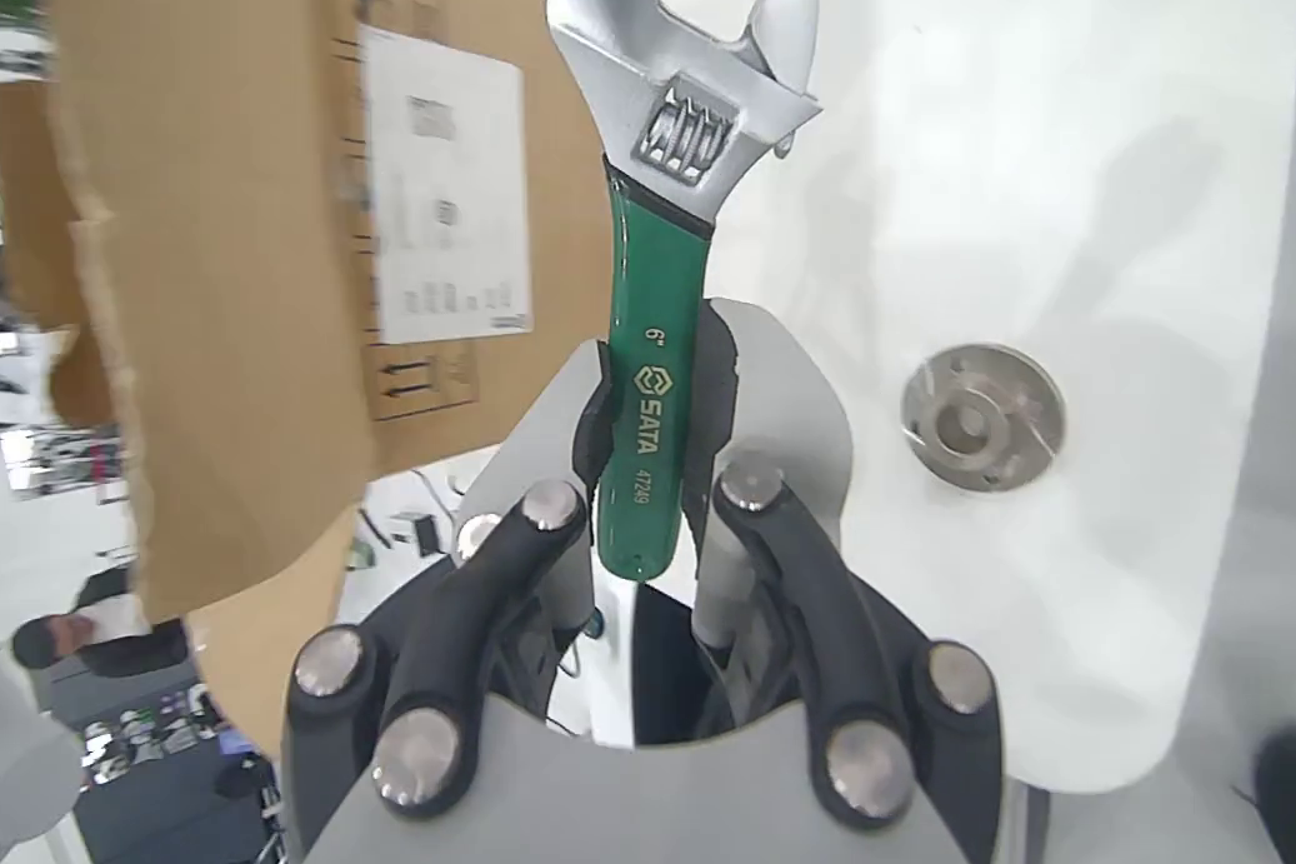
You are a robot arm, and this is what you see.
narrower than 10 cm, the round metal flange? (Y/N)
Y

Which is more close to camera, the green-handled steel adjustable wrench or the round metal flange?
green-handled steel adjustable wrench

